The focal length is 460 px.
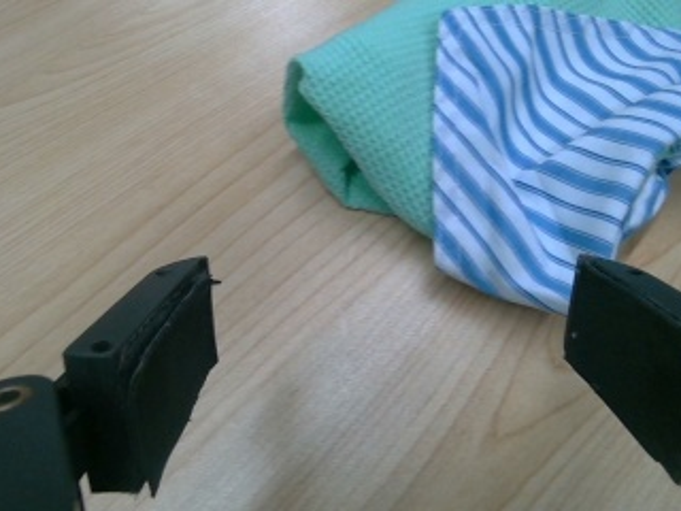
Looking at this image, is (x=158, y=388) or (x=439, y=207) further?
(x=439, y=207)

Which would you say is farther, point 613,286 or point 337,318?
point 337,318

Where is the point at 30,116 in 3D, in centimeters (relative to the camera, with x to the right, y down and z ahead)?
(-13.1, -5.9, 19.5)

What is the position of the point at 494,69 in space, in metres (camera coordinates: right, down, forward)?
(0.048, -0.058, 0.144)

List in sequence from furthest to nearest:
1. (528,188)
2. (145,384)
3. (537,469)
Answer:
(528,188)
(537,469)
(145,384)

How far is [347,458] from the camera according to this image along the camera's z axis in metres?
0.127

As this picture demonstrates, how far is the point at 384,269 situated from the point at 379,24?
79mm

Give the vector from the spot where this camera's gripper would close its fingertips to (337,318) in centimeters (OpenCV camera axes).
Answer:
(-1.1, 1.2, 3.2)

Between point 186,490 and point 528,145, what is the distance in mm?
145

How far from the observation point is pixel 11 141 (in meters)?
0.189

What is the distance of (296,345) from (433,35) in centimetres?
10.9

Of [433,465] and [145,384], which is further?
[433,465]

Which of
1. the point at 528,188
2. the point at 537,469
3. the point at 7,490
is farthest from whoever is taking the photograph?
the point at 528,188

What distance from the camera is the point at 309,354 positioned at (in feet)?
0.462

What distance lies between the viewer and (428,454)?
0.126m

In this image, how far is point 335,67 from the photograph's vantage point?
0.142 metres

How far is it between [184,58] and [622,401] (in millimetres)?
205

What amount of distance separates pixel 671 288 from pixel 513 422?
6.5 centimetres

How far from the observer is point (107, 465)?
0.215ft

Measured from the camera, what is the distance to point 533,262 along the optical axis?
132 mm

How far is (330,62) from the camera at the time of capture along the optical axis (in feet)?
0.465

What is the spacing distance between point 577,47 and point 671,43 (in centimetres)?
3.4

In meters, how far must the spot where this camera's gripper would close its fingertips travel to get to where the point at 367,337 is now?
0.033

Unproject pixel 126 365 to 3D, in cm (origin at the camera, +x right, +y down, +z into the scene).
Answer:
(-3.0, 1.5, 6.5)

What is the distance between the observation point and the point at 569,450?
0.404ft

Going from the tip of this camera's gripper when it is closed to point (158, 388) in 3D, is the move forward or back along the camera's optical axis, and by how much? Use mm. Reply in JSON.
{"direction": "back", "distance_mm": 42}

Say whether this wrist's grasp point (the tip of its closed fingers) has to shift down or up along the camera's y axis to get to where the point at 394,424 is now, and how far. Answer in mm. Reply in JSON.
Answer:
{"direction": "down", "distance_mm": 40}
